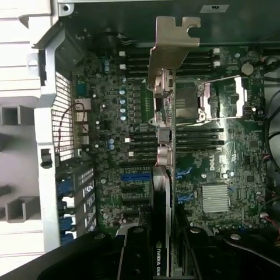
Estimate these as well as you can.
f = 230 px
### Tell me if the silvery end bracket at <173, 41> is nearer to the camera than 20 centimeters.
yep

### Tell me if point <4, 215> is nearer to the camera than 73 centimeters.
yep

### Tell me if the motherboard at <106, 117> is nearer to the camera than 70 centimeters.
yep

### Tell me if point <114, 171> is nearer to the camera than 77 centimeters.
yep

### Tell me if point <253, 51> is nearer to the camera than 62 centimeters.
yep

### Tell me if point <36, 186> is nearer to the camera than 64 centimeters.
yep

